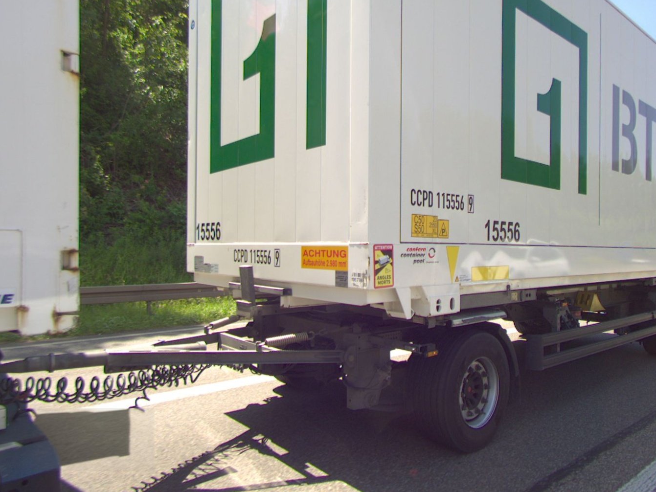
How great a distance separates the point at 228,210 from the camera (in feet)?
15.8

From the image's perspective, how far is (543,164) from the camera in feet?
13.3

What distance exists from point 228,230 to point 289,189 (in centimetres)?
112

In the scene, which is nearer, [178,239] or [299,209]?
[178,239]

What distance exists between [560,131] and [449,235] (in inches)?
72.4

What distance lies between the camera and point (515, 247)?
12.5ft

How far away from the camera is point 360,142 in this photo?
3.26 m

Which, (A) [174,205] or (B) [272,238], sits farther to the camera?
(B) [272,238]

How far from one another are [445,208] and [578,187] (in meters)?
2.00

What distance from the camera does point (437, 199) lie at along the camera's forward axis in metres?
3.19

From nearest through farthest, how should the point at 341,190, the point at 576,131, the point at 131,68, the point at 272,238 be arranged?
the point at 131,68 → the point at 341,190 → the point at 272,238 → the point at 576,131

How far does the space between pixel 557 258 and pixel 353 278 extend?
6.73ft

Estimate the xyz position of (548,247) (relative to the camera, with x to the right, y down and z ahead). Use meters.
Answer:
(1.89, 0.01, 4.14)

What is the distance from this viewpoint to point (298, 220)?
12.6 ft

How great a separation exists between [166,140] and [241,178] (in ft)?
8.35

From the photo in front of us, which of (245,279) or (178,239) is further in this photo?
(245,279)

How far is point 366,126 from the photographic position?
3.21 metres

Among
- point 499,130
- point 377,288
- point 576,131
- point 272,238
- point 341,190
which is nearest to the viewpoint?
point 377,288

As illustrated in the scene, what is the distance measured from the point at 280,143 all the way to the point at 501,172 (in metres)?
1.79

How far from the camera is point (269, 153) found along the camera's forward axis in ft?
13.7

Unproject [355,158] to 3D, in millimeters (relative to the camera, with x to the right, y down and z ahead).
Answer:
(187, -571, 3310)

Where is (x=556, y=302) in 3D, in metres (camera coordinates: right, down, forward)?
(2.23, 0.53, 4.68)

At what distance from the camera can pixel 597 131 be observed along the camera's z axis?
189 inches
